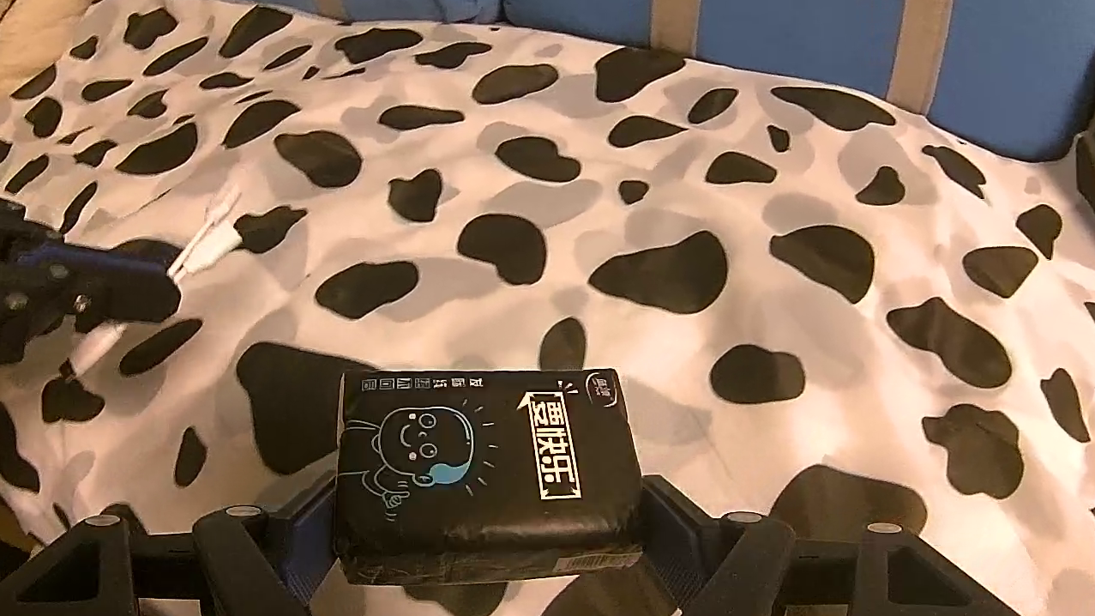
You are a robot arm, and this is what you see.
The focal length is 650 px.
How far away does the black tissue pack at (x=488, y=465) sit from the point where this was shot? 123mm
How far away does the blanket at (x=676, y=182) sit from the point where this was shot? 426mm
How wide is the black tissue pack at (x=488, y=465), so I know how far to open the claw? 60mm
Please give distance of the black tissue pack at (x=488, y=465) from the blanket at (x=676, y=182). 352mm
